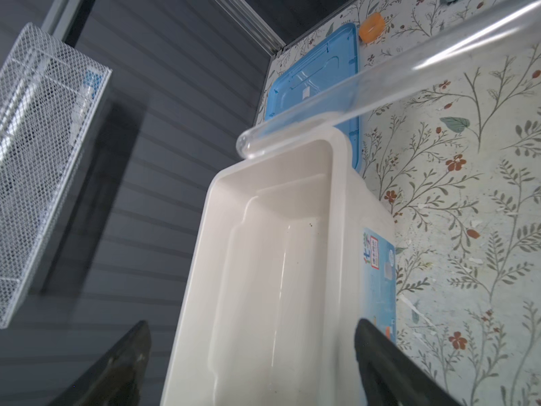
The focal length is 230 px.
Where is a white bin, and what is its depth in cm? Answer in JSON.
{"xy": [281, 289], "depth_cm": 40.5}
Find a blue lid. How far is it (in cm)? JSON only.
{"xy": [329, 64], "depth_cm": 47.7}
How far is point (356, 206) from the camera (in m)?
0.21
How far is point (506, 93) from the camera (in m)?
0.25
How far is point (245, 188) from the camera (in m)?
0.36
